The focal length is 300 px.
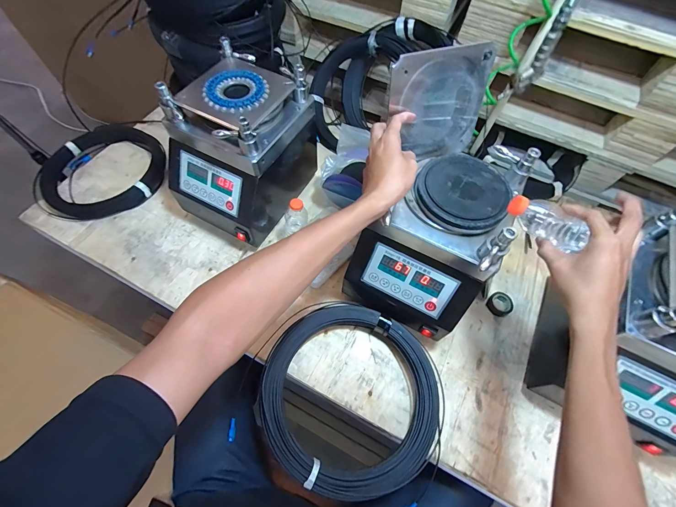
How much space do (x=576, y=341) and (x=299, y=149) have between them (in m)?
0.664

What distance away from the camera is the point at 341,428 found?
3.573ft

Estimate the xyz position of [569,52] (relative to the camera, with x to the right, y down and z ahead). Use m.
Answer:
(0.670, -0.580, 0.867)

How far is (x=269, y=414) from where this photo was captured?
519mm

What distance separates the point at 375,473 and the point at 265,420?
201mm

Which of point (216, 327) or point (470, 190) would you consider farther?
point (470, 190)

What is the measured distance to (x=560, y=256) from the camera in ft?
1.218

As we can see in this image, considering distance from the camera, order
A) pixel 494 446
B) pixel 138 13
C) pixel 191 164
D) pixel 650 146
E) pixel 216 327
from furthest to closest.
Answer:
pixel 138 13
pixel 650 146
pixel 191 164
pixel 494 446
pixel 216 327

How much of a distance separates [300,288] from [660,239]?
0.567m

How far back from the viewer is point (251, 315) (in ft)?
0.988

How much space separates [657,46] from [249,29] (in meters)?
0.889

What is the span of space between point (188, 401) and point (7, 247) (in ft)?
5.119

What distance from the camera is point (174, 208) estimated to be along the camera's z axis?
0.780m

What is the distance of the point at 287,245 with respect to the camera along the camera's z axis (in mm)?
334

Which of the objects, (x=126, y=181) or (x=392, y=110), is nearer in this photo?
(x=392, y=110)

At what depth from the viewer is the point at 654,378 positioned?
438 millimetres

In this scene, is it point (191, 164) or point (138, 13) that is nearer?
point (191, 164)

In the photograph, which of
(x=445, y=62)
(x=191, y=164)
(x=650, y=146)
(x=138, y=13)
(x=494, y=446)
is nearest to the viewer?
(x=445, y=62)

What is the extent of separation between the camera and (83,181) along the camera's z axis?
78.1 cm

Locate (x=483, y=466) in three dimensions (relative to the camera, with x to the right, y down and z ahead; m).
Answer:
(0.255, 0.371, 0.524)

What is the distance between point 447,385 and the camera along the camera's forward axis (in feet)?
1.921

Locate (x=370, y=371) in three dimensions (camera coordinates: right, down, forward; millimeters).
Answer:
(64, 234, 594)

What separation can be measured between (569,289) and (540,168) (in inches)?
29.67
